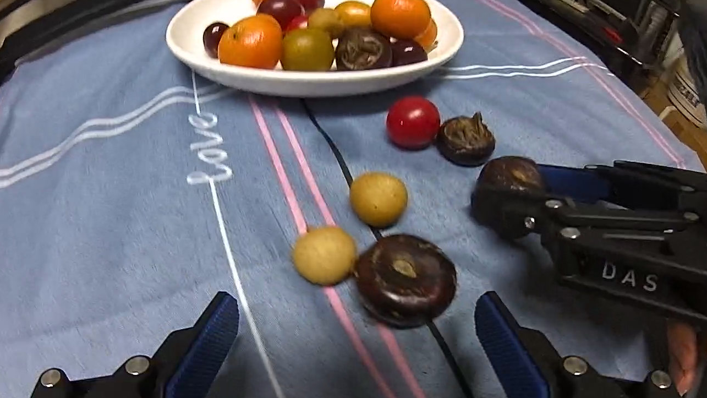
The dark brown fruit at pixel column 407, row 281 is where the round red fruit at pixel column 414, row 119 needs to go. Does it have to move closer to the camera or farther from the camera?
Closer.

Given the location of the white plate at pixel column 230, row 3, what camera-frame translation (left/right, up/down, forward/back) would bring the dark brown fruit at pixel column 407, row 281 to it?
Left: 0.150 meters, up: 0.240 meters, forward: 0.160 meters.

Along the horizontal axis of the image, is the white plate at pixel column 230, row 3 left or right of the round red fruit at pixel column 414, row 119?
Left.

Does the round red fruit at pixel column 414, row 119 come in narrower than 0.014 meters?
Nope.

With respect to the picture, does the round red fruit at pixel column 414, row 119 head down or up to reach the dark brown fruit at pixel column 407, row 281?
Down.

